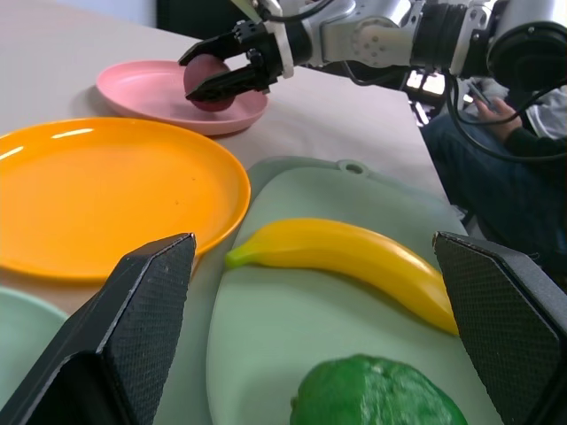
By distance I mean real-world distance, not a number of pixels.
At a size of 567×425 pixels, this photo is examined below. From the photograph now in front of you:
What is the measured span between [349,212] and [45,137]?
266mm

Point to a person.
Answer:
[496,169]

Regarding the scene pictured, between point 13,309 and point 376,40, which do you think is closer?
point 13,309

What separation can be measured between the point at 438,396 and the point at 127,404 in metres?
0.11

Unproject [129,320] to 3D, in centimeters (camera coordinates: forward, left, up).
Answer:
(6.3, 2.8, -1.9)

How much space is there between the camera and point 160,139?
13.10 inches

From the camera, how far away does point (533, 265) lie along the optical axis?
72mm

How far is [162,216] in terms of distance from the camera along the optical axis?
0.850ft

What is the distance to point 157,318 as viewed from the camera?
0.07 m

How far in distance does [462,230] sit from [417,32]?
187 mm

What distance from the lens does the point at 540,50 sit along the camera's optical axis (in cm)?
27.3

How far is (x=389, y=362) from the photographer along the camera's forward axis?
134 mm

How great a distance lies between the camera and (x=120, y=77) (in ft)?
1.43

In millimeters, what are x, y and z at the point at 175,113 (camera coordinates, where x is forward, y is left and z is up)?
(396, 124, 116)

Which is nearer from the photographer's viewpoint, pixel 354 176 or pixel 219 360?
pixel 219 360

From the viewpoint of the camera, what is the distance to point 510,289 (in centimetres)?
6.8

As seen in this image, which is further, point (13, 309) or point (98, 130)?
point (98, 130)

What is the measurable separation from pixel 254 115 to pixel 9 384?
320mm
